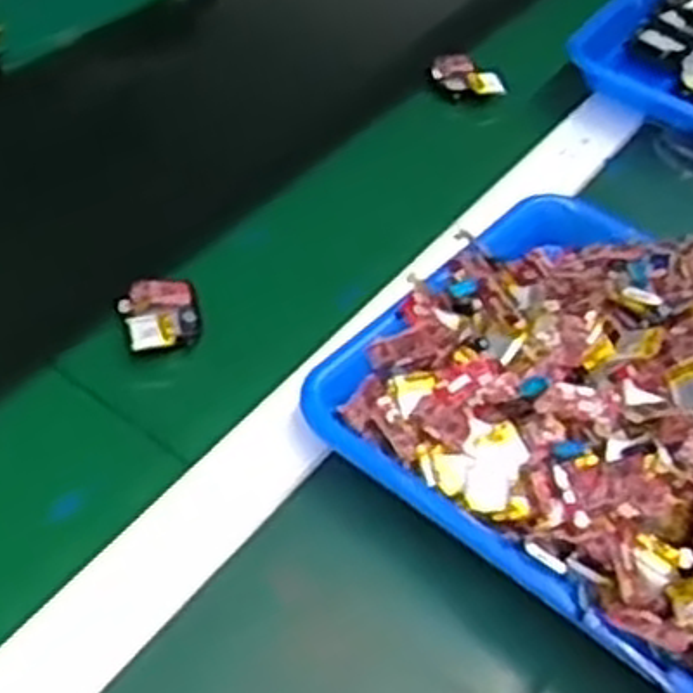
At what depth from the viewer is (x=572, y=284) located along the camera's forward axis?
1.892ft

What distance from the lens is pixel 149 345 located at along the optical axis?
0.564 metres

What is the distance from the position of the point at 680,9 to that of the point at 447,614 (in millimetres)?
560

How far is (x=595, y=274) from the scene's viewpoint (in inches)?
22.84

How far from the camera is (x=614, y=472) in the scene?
1.668 feet

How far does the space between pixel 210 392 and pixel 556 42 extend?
39.2 centimetres

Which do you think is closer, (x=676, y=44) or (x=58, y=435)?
(x=58, y=435)

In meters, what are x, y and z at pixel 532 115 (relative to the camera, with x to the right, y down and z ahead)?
(0.125, -0.158, 0.778)

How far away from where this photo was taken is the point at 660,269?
60.1cm

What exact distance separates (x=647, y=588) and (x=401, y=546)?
0.100m

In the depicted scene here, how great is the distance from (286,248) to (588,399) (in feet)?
0.729

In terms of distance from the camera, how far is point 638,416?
1.707ft

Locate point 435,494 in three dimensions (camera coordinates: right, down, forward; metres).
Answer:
(0.037, 0.063, 0.508)

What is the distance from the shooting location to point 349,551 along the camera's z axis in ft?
1.674

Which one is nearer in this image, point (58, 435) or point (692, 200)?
point (58, 435)

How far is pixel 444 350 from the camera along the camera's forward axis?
1.842 feet

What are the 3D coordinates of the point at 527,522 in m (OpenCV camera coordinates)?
(0.076, 0.074, 0.509)

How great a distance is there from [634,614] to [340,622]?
11.8 cm

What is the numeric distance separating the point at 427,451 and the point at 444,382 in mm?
38

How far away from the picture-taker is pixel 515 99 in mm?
781
